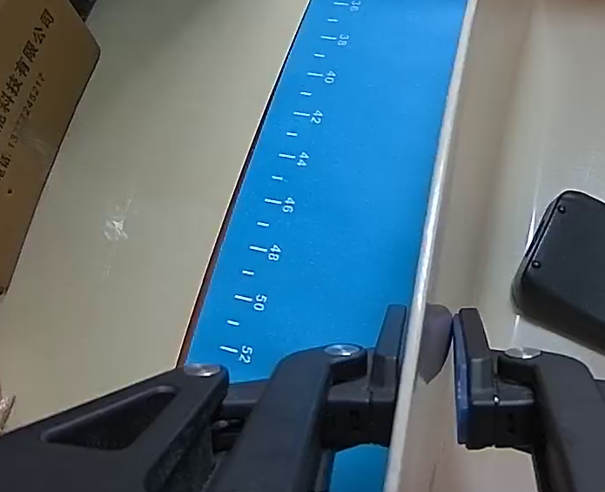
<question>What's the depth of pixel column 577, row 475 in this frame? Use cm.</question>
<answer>6.1 cm</answer>
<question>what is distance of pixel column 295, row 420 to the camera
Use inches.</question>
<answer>3.2 in</answer>
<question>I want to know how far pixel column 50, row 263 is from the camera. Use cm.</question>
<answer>79.4 cm</answer>
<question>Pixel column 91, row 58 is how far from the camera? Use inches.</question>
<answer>34.7 in</answer>
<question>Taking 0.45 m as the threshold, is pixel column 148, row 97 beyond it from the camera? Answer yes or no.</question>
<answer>yes</answer>
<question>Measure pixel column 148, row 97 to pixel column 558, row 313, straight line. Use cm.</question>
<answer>75.3 cm</answer>
